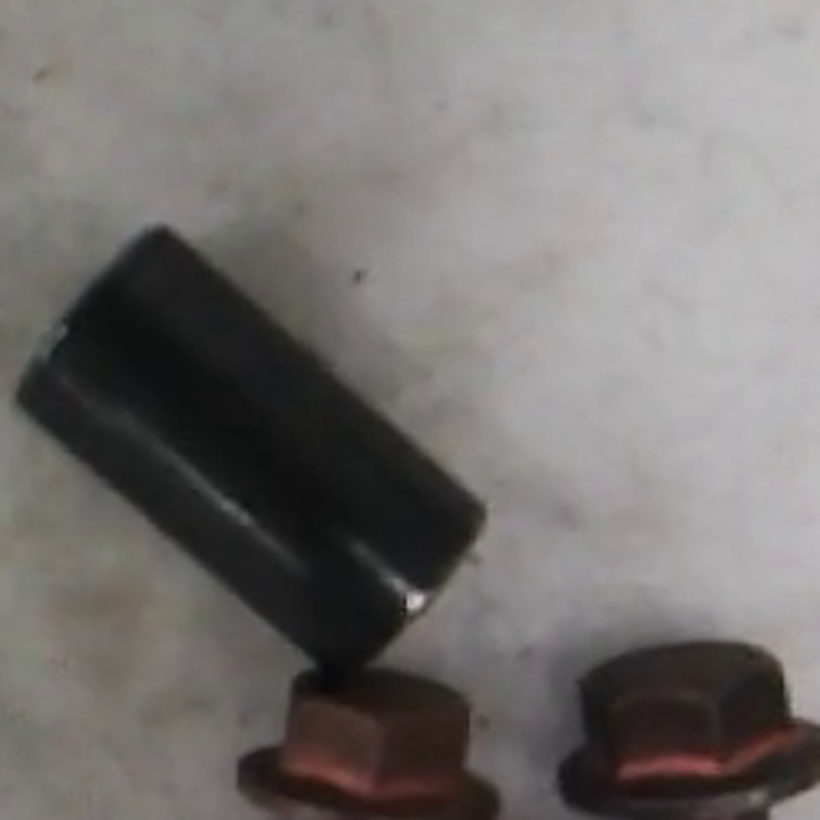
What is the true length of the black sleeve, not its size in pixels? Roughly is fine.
3 cm.
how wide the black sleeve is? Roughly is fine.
2 cm.
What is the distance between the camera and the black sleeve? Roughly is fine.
12 cm.
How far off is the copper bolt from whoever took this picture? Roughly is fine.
12 cm.
